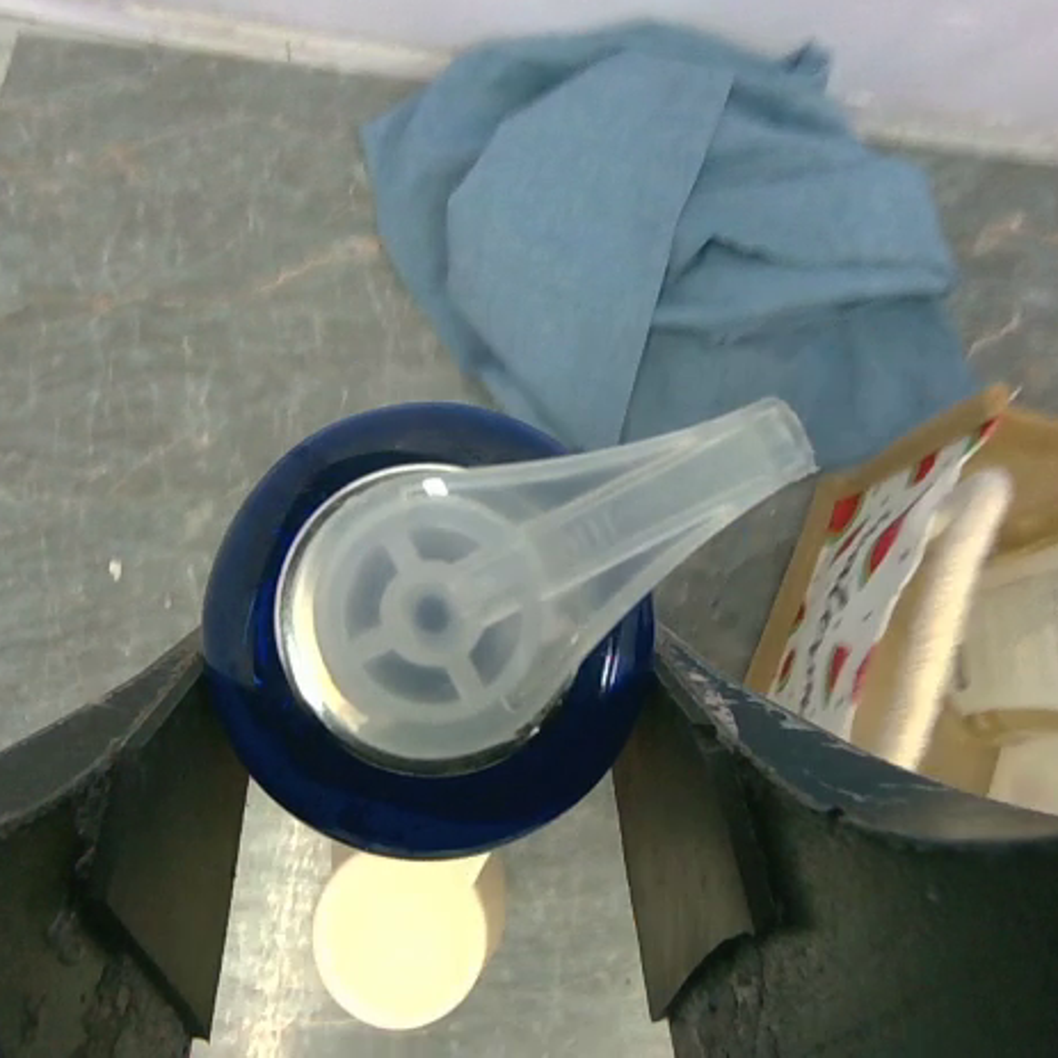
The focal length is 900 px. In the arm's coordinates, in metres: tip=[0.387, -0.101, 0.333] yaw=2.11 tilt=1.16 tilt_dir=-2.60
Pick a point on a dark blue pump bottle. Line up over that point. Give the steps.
Dark blue pump bottle: pixel (389, 812)
Going straight down, the gripper lands at: (432, 623)
Offset right in the picture: about -0.004 m
Offset up in the picture: about -0.028 m
Picture right, in the arm's axes = (cos(yaw), sin(yaw)) = (cos(2.11), sin(2.11)) = (-0.513, 0.858)
Picture up, in the arm's axes = (-sin(yaw), cos(yaw)) = (-0.858, -0.513)
Move = offset right * picture right + offset up * picture up = -0.004 * (-0.513, 0.858) + (-0.028) * (-0.858, -0.513) = (0.026, 0.011) m
Target = tip + move = (0.387, -0.101) + (0.026, 0.011) = (0.413, -0.090) m
Distance to move = sqrt(0.026^2 + 0.011^2) = 0.028 m
Lined up before the move (within 0.02 m)? 0.028 >= 0.02, so no
